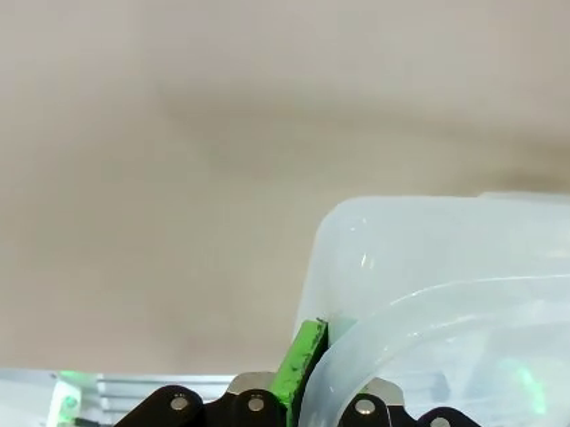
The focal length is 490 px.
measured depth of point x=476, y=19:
33.8 centimetres
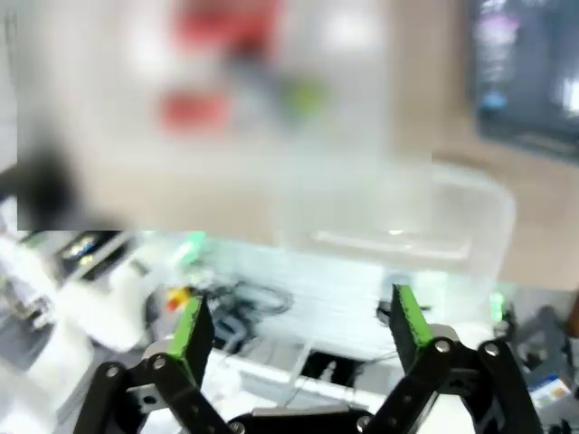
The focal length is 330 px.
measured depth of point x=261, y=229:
63.3 centimetres
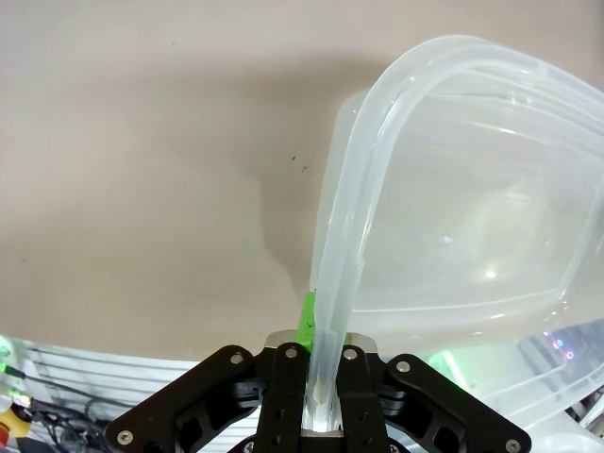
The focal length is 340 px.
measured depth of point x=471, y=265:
23.2 centimetres
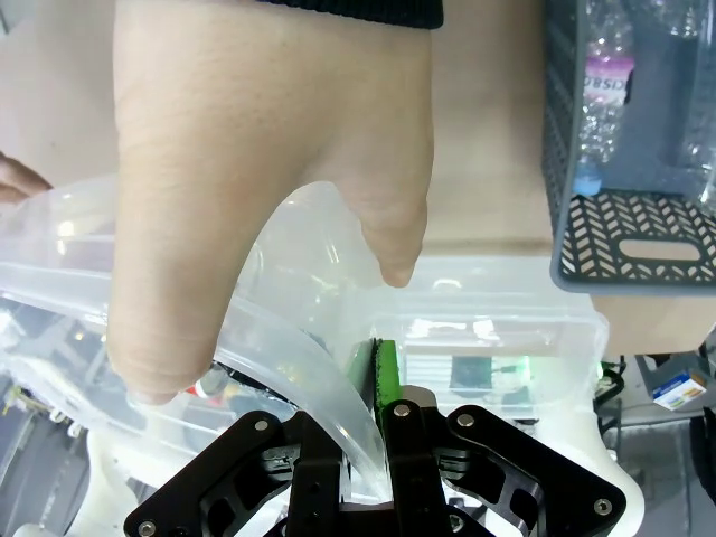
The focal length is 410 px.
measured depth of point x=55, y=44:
30.4 centimetres
